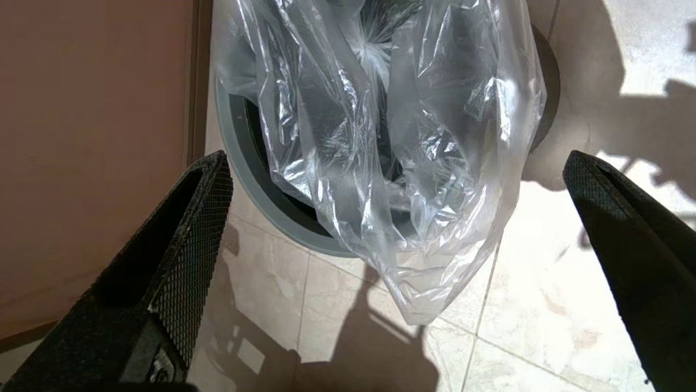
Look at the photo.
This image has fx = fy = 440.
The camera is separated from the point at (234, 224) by 34.9 in.
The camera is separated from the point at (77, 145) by 28.7 in.
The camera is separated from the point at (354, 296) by 28.2 in.
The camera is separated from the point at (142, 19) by 29.2 in.
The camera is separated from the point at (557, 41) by 18.1 in.
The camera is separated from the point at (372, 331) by 27.7 in.
